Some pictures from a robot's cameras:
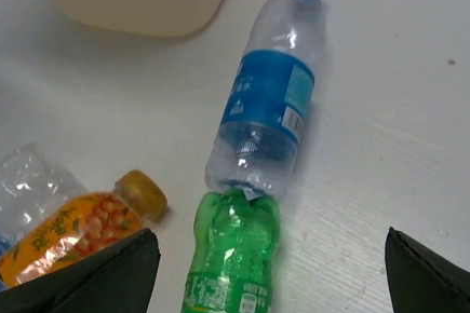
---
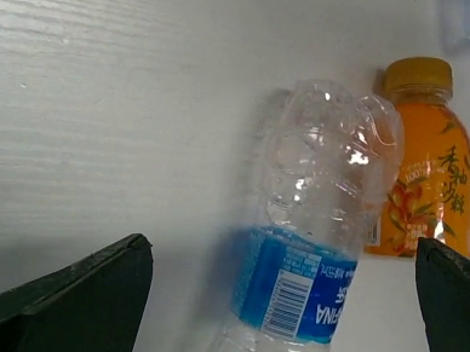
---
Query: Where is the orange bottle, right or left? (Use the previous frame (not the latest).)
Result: left
